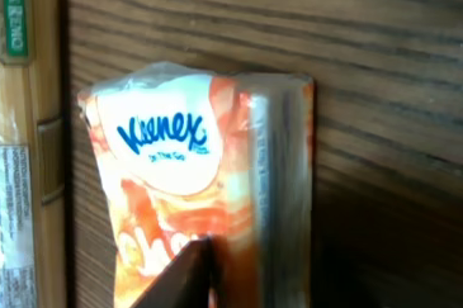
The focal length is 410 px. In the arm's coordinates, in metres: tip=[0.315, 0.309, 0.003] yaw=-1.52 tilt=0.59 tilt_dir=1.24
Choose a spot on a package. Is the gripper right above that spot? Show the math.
Package: pixel (201, 133)
Spot straight below the gripper: (263, 263)
Error right in the image ≈ -0.008 m
Error up in the image ≈ 0.032 m
Image right, in the arm's axes = (cos(yaw), sin(yaw)) = (cos(-1.52), sin(-1.52)) = (0.051, -0.999)
Image up, in the arm's axes = (-sin(yaw), cos(yaw)) = (0.999, 0.051)
Move = error right · image right + error up · image up = -0.008 · (0.051, -0.999) + 0.032 · (0.999, 0.051) = (0.032, 0.010) m
New position = tip + move = (0.315, 0.309) + (0.032, 0.010) = (0.347, 0.319) m
Distance to move = √(0.032² + 0.010²) = 0.034 m
Lined up (within 0.02 m)? 0.034 ≥ 0.02, so no
